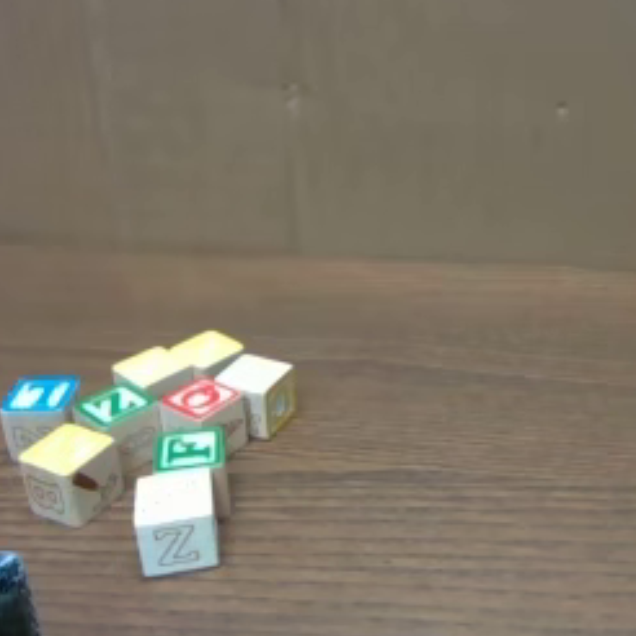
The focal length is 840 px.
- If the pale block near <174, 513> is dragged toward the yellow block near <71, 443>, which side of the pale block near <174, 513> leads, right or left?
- Left.
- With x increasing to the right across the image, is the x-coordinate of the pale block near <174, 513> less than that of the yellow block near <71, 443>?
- No.
